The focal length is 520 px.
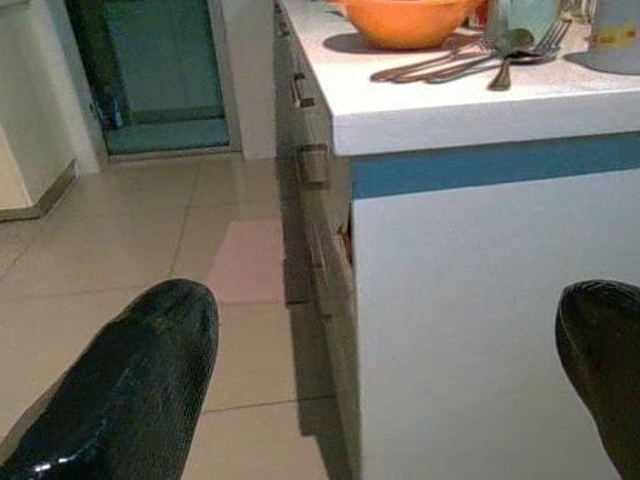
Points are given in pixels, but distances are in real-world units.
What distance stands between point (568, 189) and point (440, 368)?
0.765 ft

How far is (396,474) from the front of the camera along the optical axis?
657 mm

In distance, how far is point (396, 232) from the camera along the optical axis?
1.557 feet

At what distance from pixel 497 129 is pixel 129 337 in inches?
15.97

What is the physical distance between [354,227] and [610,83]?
0.26m

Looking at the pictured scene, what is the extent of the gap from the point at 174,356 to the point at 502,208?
439 mm

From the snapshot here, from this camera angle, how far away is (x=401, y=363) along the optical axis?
55.8cm

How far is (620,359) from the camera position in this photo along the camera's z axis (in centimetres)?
7.8

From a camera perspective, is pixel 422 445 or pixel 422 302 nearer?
pixel 422 302

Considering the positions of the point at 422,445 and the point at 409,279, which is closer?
the point at 409,279

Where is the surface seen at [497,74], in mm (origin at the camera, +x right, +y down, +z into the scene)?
(158, -147, 460)

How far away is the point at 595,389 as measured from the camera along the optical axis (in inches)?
3.42

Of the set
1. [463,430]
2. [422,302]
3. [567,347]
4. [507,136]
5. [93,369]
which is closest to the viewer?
[93,369]

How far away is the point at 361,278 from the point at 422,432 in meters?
0.25

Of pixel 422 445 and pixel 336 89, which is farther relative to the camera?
pixel 422 445

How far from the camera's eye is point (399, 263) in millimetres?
493

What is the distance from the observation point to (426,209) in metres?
0.47

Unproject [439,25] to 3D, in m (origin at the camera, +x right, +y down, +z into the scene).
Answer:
(0.133, -0.238, 0.580)

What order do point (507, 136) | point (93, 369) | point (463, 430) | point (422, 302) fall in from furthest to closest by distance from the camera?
point (463, 430)
point (422, 302)
point (507, 136)
point (93, 369)

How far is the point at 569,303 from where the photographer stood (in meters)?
0.10

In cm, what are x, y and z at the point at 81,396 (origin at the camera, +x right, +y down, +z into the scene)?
(-2.9, 1.9, 6.4)

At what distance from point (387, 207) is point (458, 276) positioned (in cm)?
11.2

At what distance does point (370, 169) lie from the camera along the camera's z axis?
0.44 meters
